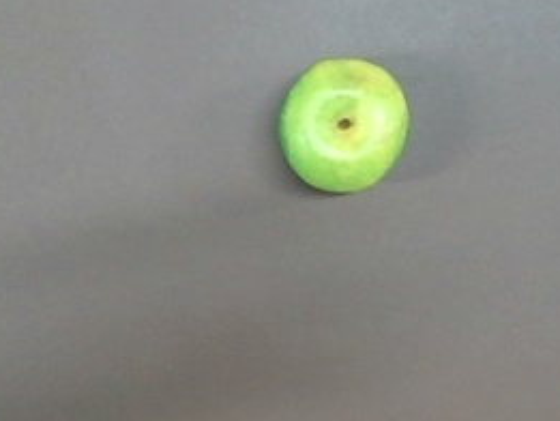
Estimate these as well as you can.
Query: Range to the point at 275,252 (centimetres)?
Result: 56.1 cm
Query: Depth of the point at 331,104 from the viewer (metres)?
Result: 0.481 m
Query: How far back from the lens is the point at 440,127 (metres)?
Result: 0.542 m
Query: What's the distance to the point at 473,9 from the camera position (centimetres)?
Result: 52.9 cm
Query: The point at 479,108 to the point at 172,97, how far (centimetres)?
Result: 19.7 cm
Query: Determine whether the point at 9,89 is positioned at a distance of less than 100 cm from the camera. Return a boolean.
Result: true
